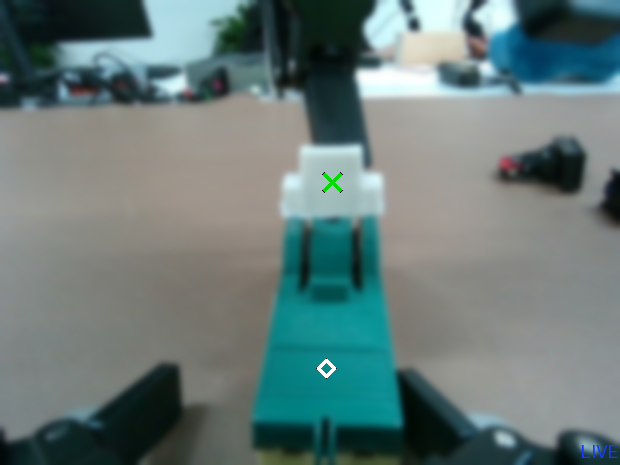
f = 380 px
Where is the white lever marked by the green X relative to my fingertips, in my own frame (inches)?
Right by 0.7 inches / up by 3.3 inches / back by 0.7 inches
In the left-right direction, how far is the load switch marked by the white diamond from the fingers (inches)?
Right by 0.6 inches
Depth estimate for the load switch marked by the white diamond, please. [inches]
4.7 inches
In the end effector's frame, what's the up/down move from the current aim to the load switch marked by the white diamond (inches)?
Up by 0.9 inches
